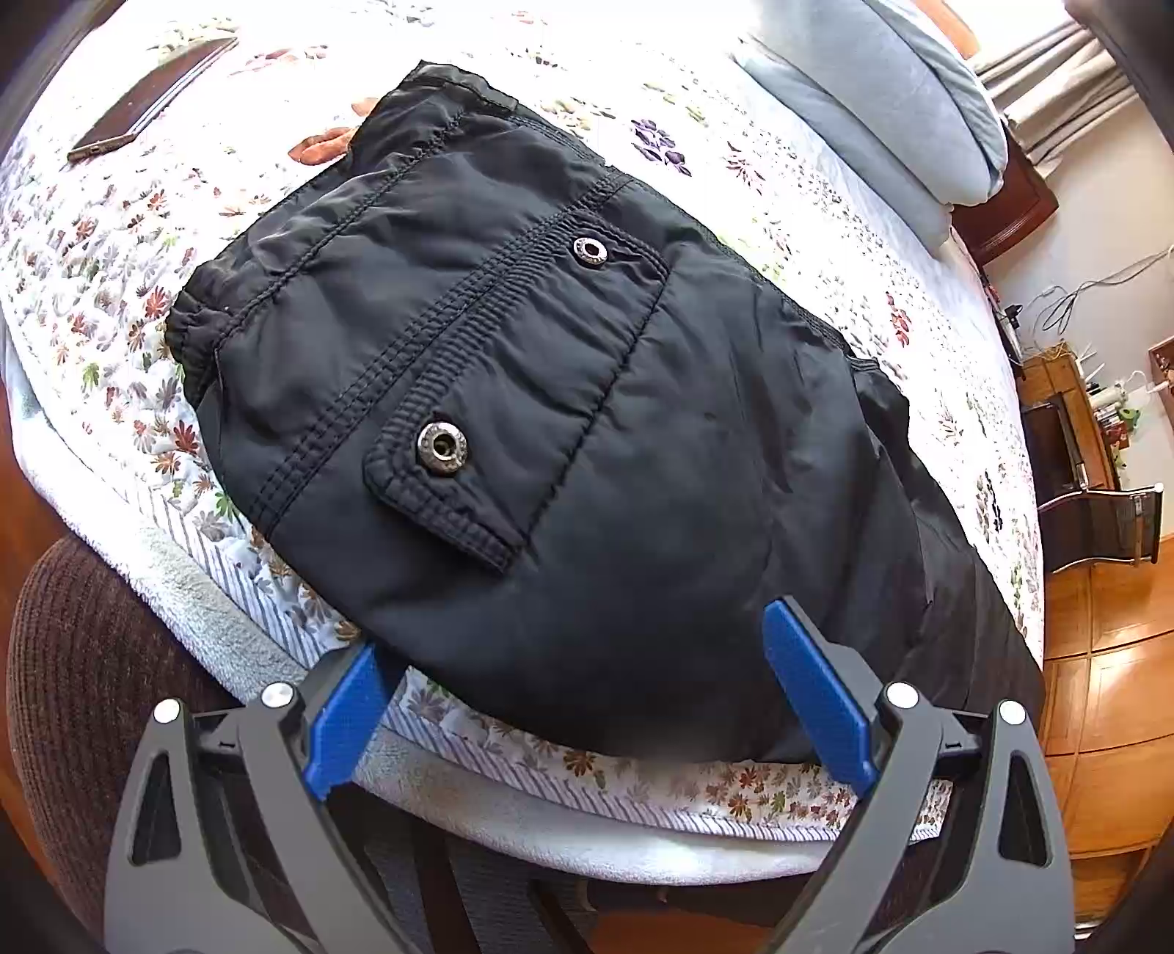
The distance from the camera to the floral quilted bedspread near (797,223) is 40 cm.
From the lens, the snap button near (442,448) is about 10 cm away.
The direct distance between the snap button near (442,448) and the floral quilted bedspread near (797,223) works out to 49 cm.
